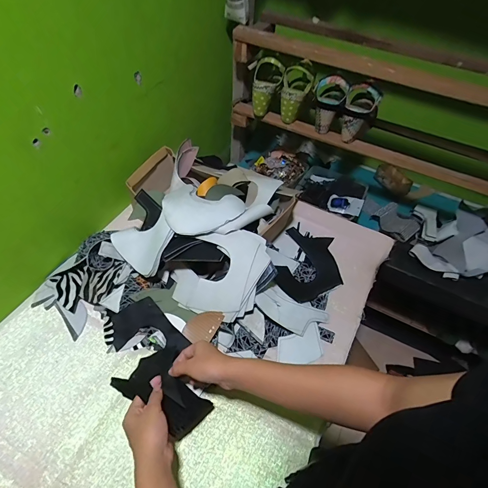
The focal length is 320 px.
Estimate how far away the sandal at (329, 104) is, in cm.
81.7
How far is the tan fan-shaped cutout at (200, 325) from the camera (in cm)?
58.3
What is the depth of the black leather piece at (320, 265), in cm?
69.9
